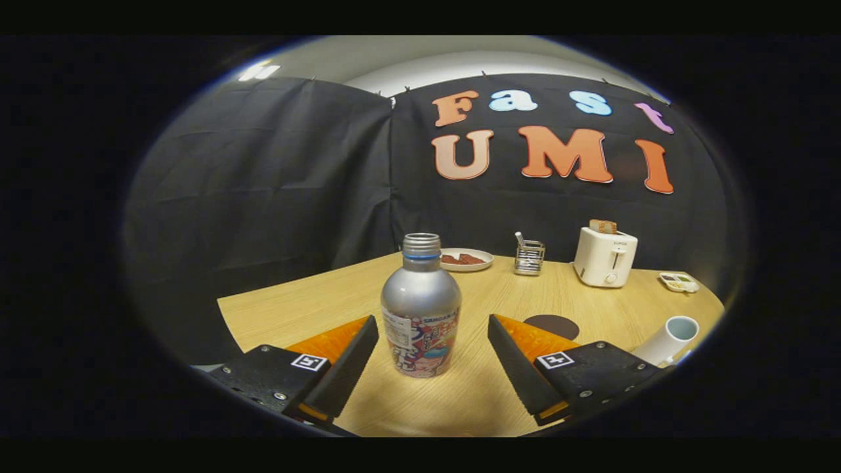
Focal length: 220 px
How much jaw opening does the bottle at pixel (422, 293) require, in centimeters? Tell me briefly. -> Measured across, the bottle at pixel (422, 293) comes to 7 centimeters.
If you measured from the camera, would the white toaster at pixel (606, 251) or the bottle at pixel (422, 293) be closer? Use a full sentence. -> From the camera's viewpoint, the closer of the white toaster at pixel (606, 251) and the bottle at pixel (422, 293) is the bottle.
